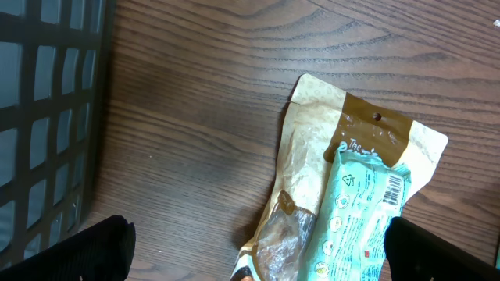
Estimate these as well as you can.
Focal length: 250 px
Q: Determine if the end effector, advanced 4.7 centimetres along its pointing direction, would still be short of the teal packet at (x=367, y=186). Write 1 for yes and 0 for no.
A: 1
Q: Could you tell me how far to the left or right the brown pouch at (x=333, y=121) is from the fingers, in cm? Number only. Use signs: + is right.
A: 7.0
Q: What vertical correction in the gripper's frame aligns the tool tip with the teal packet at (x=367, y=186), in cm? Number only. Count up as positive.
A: -5.1
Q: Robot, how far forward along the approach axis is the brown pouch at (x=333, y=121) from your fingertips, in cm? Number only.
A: 12.7
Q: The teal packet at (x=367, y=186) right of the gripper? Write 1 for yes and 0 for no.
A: 1
